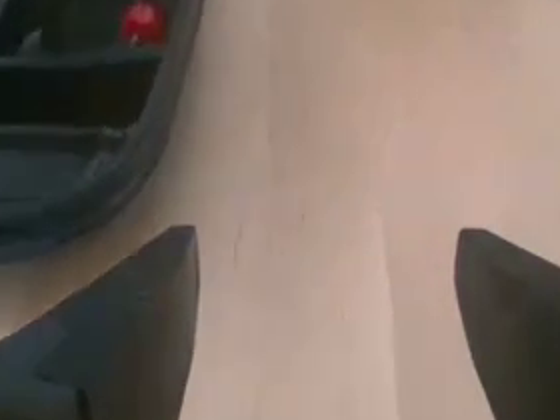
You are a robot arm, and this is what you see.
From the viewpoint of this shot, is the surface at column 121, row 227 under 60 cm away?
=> Yes.
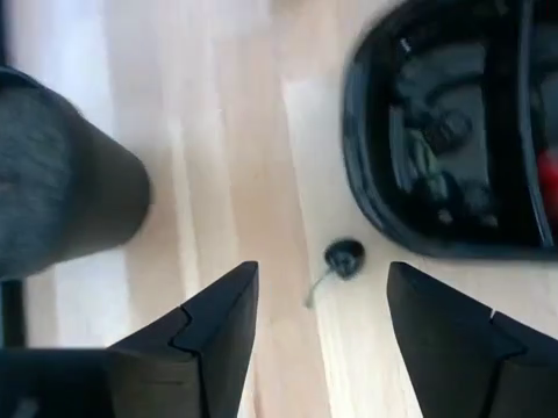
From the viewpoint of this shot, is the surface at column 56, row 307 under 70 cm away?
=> Yes.
